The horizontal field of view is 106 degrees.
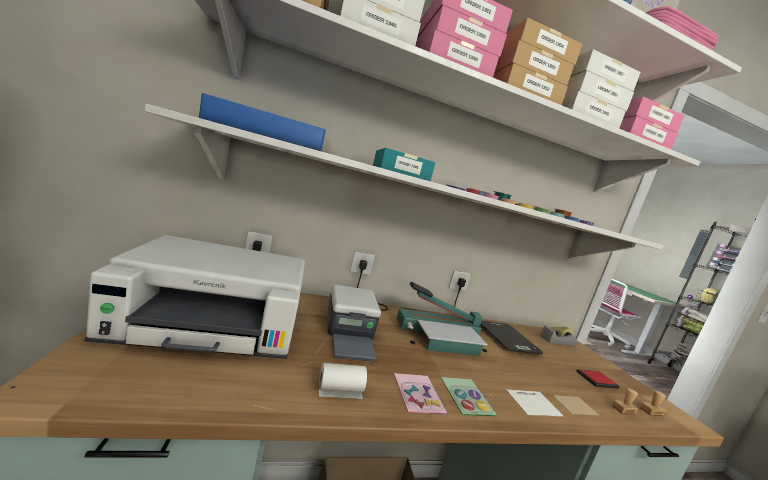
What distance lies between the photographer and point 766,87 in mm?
1386

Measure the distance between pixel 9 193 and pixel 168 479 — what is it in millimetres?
976

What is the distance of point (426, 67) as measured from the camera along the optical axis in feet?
2.684

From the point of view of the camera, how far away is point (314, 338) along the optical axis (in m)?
0.847

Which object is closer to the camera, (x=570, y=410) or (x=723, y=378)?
(x=570, y=410)

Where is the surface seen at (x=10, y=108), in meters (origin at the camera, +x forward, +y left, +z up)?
(0.822, 1.059, 0.373)

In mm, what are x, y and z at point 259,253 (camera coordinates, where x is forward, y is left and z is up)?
(913, 392, -43)

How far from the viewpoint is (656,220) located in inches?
174.25

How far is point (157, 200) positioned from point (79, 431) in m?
0.703

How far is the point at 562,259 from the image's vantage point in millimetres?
1366

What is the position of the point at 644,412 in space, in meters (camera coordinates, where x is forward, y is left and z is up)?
(0.908, -0.815, -0.540)

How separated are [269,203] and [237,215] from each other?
116mm

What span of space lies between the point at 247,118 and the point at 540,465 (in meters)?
1.382

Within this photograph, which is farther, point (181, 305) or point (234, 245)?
point (234, 245)

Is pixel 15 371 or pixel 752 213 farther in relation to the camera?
pixel 752 213

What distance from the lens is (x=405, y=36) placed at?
75.1 centimetres

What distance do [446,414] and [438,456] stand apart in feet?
3.547

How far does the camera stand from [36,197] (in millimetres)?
883

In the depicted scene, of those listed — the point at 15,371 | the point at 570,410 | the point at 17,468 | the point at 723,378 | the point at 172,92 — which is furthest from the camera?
the point at 723,378

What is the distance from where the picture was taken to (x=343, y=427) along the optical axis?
1.886ft

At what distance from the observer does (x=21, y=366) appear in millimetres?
982

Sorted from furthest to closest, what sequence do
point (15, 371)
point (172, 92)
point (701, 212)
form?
point (701, 212), point (15, 371), point (172, 92)

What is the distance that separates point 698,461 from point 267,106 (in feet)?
11.212
